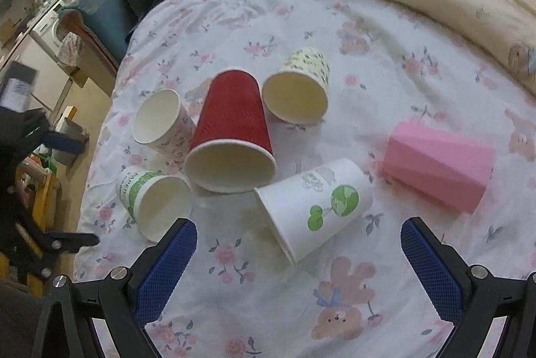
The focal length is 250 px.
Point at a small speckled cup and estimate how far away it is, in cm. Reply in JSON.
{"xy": [296, 92], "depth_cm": 24.8}
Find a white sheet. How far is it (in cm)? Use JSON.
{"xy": [233, 332], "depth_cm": 18.4}
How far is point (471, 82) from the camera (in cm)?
24.8
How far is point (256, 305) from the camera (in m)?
0.20
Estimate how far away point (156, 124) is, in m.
0.24
